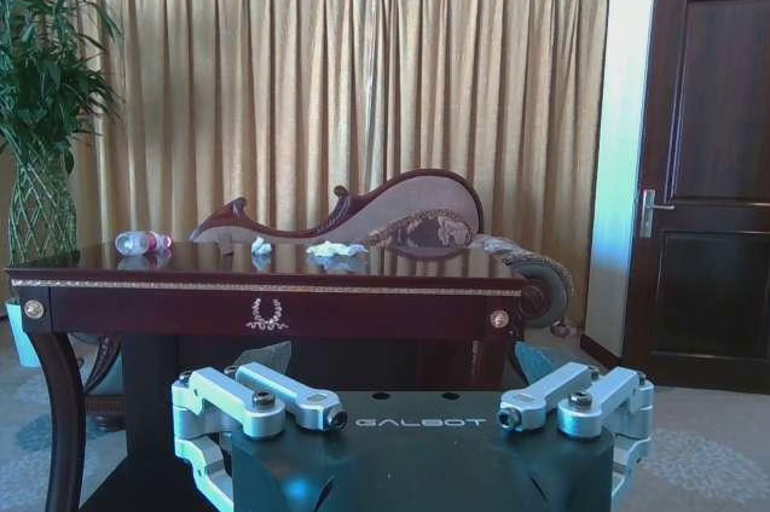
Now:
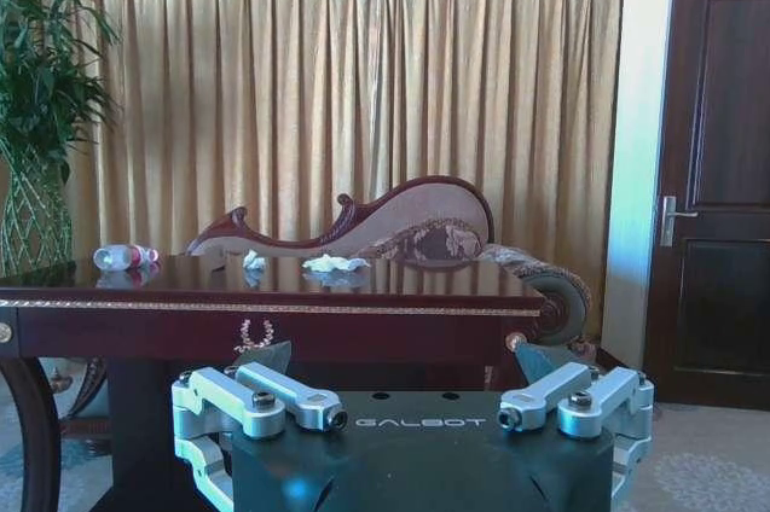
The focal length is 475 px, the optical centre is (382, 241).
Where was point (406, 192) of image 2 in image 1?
[400, 184]
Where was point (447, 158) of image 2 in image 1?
[440, 152]
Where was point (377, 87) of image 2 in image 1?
[372, 82]
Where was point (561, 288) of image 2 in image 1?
[545, 274]
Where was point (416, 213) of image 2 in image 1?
[409, 204]
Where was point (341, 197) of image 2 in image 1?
[337, 189]
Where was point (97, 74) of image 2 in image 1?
[99, 67]
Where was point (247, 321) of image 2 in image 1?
[257, 300]
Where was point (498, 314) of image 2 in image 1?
[484, 294]
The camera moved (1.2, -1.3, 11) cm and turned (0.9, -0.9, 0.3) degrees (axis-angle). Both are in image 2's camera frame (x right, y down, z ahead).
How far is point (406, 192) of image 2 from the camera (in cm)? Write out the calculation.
In image 1: (400, 184)
Lens distortion: small
Without the rotation = (400, 184) rotated by (-0.9, 0.9, -0.3) degrees = (407, 191)
Shift in x = 407 - 406 = 1 px, too small to triangulate
Depth: about 256.4 cm
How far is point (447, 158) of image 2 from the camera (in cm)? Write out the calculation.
In image 1: (440, 152)
Lens distortion: small
Without the rotation = (440, 152) rotated by (-0.9, 0.9, -0.3) degrees = (447, 159)
Shift in y = 159 - 158 = 1 px, too small to triangulate
Depth: about 309.5 cm
